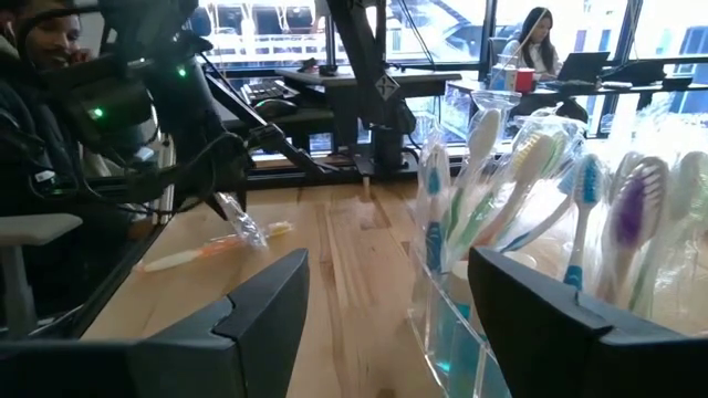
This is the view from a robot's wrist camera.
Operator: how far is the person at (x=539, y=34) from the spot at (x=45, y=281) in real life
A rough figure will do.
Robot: about 296 cm
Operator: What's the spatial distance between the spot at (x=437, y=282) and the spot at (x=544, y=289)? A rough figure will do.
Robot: about 17 cm
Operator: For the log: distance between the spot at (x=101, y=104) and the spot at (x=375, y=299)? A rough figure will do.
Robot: about 30 cm
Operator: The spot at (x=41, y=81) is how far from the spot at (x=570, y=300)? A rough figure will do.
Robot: about 39 cm
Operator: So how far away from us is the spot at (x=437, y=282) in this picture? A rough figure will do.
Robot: about 24 cm
